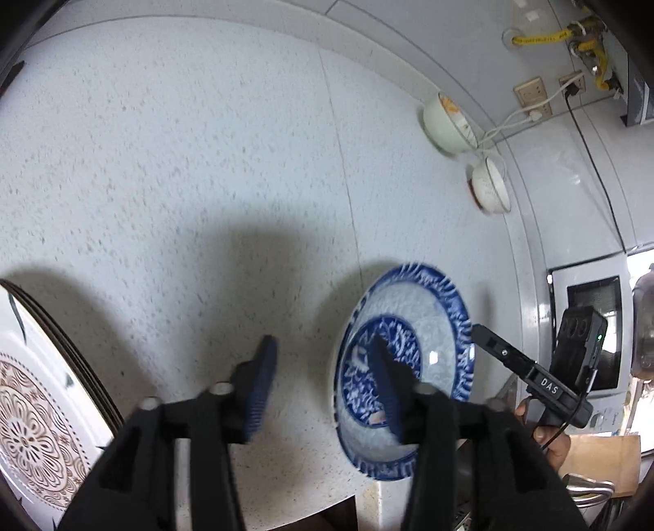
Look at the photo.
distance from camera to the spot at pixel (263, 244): 7.8 inches.
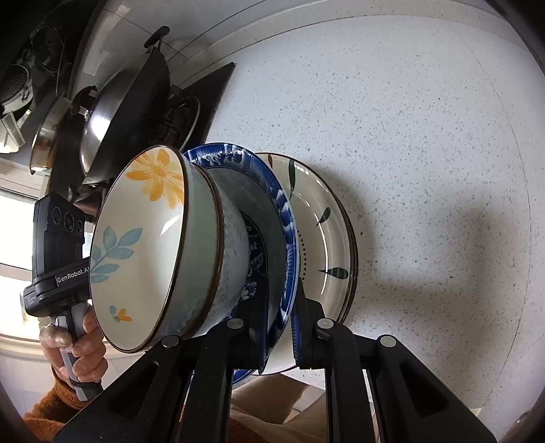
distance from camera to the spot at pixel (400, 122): 7.3 inches.
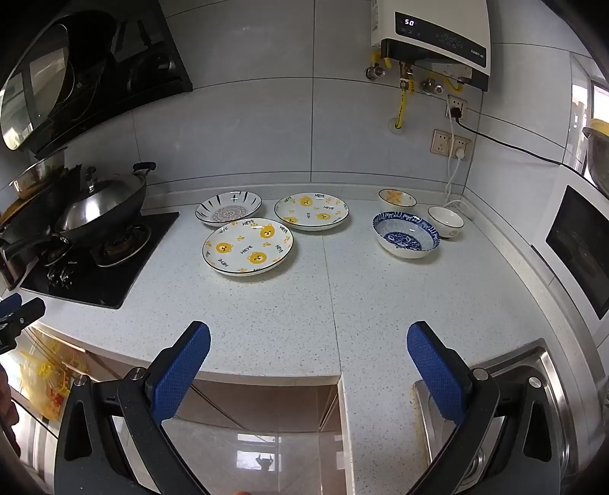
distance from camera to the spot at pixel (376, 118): 25.2 inches.
